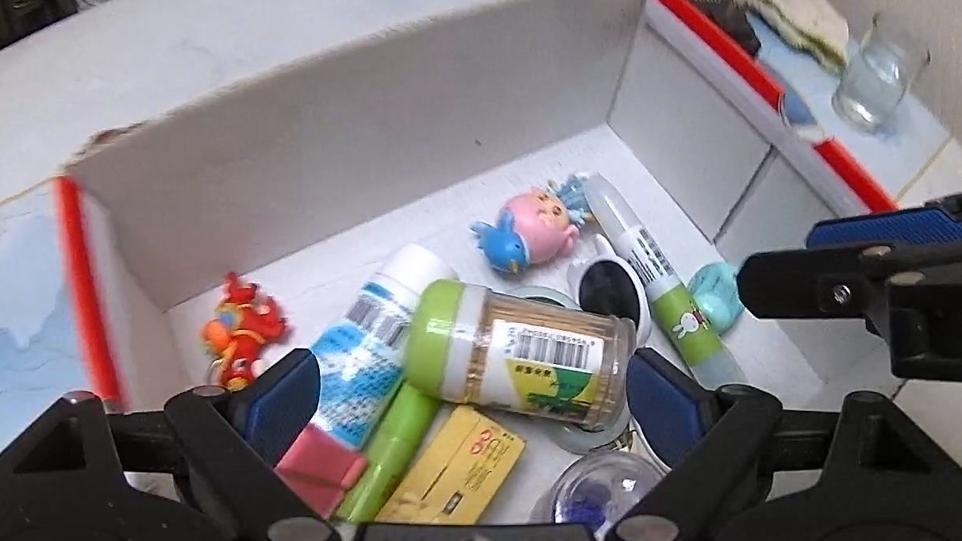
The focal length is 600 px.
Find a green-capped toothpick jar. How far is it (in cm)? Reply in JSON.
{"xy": [519, 350], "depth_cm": 20.4}
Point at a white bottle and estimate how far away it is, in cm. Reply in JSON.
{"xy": [371, 347], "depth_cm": 23.3}
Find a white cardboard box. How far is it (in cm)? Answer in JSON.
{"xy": [354, 131], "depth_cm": 25.0}
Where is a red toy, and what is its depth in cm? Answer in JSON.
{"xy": [244, 331], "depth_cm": 24.6}
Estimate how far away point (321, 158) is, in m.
0.251
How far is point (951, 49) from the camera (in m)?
0.419
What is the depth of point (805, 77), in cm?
41.1
